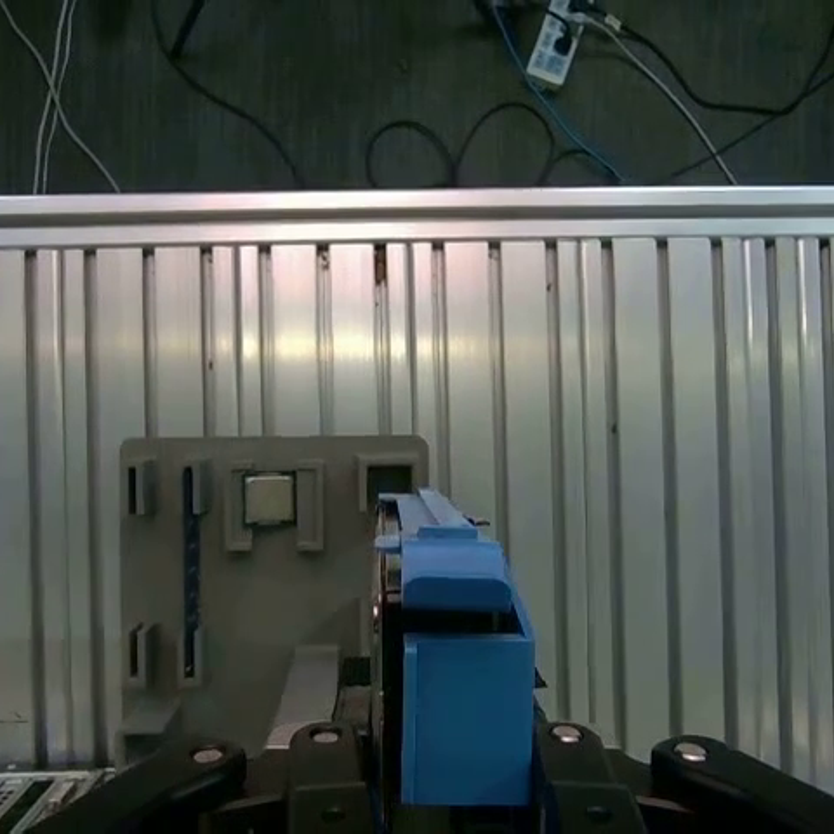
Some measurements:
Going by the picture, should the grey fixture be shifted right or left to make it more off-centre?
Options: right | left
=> left
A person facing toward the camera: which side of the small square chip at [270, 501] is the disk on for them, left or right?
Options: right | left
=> left
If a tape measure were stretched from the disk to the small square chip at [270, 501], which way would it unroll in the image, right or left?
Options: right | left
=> left
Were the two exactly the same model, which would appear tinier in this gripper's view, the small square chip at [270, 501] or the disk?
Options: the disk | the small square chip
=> the small square chip
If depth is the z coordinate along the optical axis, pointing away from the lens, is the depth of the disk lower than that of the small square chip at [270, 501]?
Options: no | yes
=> yes
